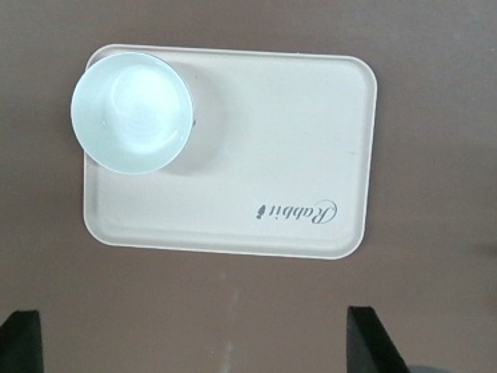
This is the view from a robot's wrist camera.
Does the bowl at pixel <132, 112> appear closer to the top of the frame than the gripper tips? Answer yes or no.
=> yes
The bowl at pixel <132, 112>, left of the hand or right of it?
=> left
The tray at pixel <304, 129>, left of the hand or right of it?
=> right
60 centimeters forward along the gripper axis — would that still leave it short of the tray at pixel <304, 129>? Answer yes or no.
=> no
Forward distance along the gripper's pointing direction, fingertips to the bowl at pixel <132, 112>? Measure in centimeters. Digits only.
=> 38.3
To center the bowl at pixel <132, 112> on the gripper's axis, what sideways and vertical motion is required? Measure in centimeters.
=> left 9.2, up 4.0
